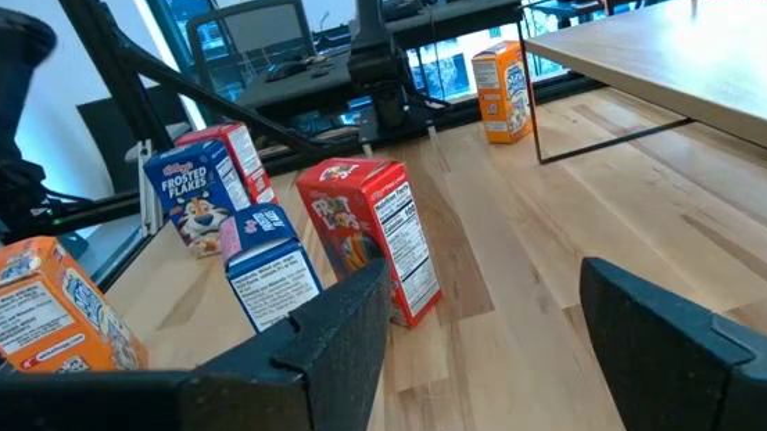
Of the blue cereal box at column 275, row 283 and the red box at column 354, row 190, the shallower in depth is the blue cereal box.
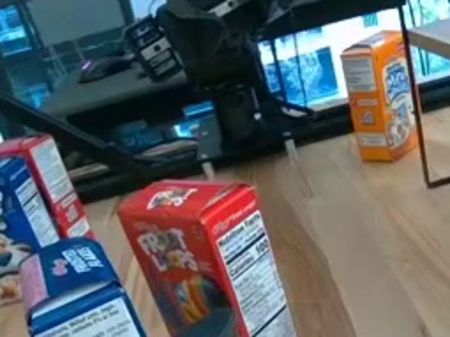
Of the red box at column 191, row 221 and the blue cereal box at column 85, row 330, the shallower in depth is the blue cereal box.
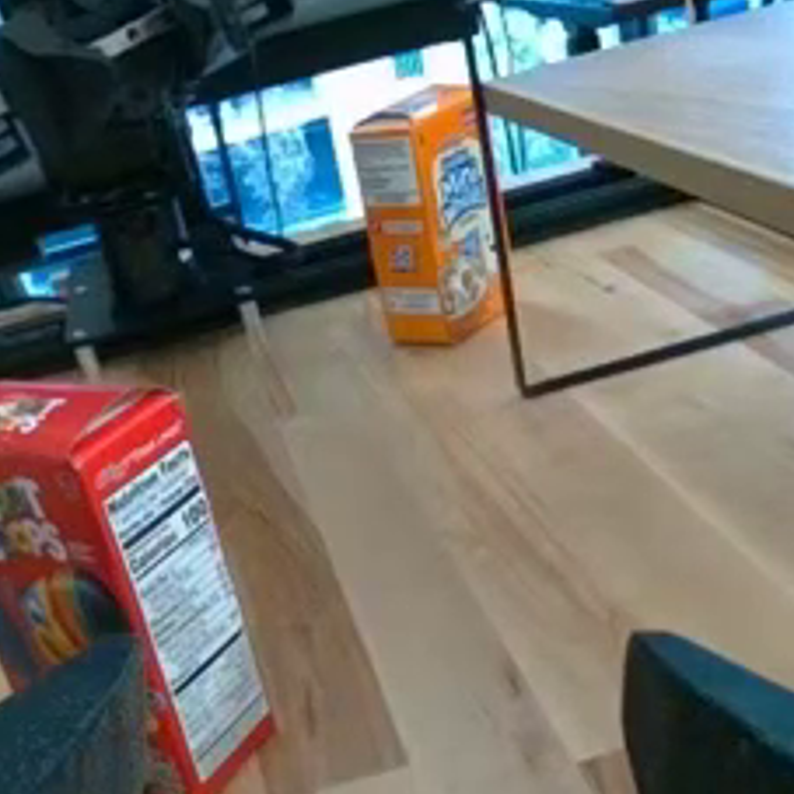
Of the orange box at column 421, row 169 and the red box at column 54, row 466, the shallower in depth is the red box.
